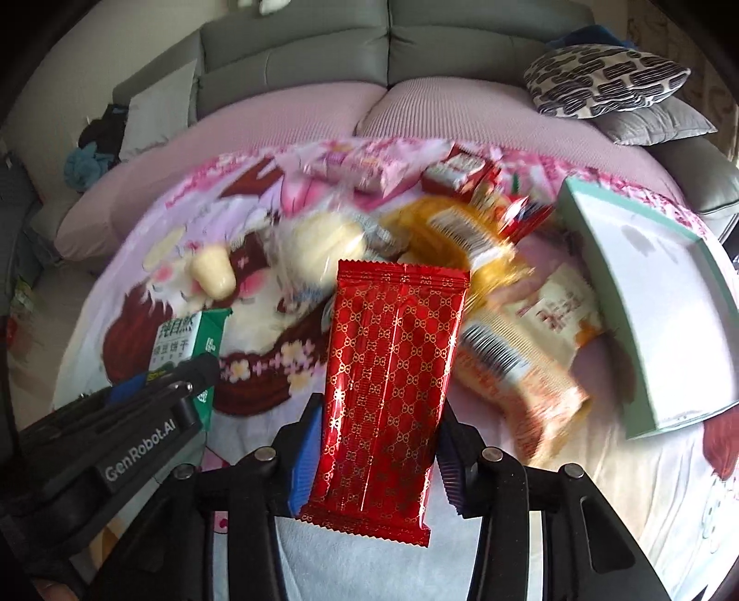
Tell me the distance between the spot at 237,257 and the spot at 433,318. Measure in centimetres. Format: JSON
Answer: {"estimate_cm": 20.7}
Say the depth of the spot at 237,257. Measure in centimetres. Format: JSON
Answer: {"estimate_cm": 23.8}
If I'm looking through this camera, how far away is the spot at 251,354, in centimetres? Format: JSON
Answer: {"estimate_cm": 18.7}
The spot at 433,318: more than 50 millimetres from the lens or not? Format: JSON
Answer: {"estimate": true}
